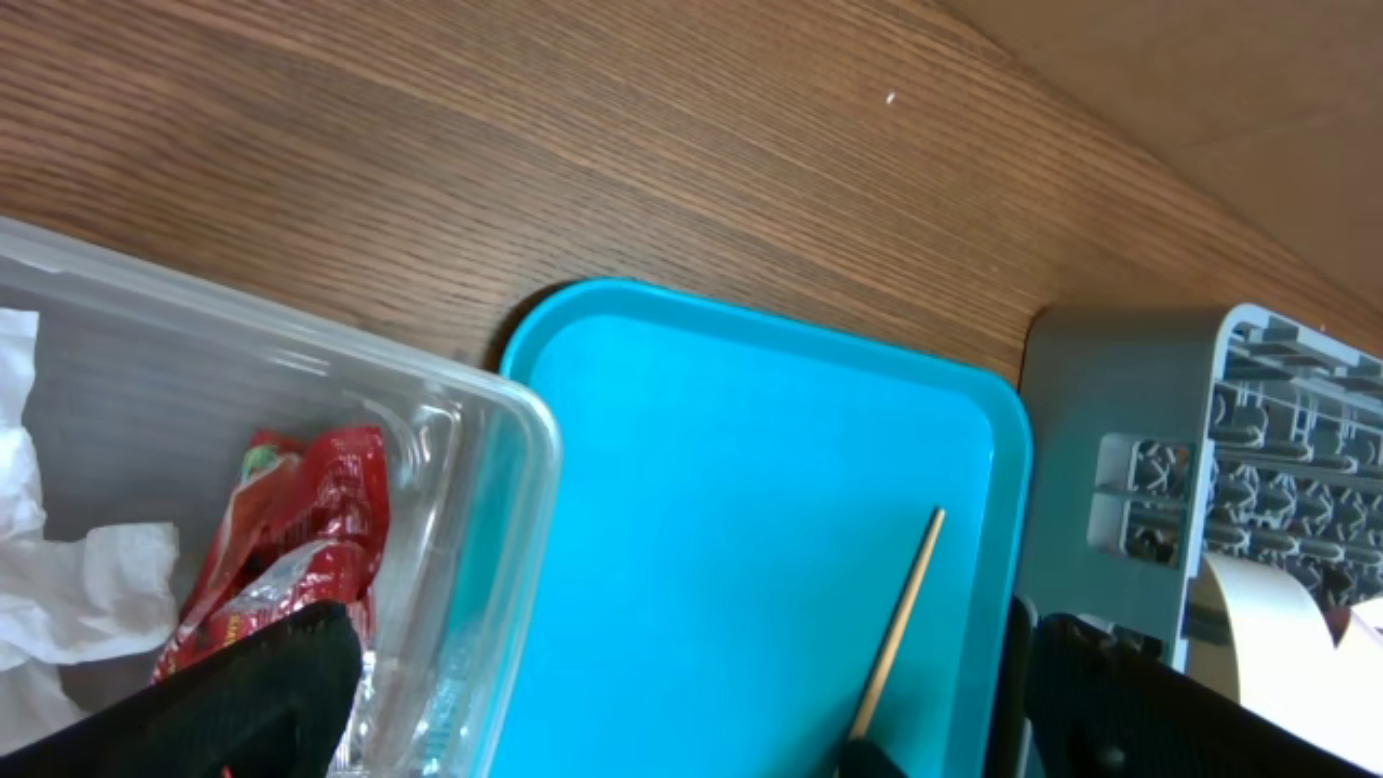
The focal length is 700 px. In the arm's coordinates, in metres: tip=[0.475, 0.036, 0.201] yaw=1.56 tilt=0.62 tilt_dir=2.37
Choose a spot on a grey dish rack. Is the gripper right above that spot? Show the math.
Grey dish rack: pixel (1206, 409)
Spot straight below the gripper: (516, 508)
Offset right in the picture ≈ 0.324 m
Offset up in the picture ≈ 0.021 m
Picture right, in the arm's axes = (cos(yaw), sin(yaw)) = (cos(1.56), sin(1.56)) = (0.011, 1.000)
Picture up, in the arm's axes = (-sin(yaw), cos(yaw)) = (-1.000, 0.011)
Move = offset right × picture right + offset up × picture up = 0.324 × (0.011, 1.000) + 0.021 × (-1.000, 0.011) = (-0.017, 0.324) m
New position = tip + move = (0.475, 0.036) + (-0.017, 0.324) = (0.458, 0.360) m
Distance to move = √((-0.017)² + 0.324²) = 0.324 m
Lined up (within 0.02 m)? 0.324 ≥ 0.02, so no
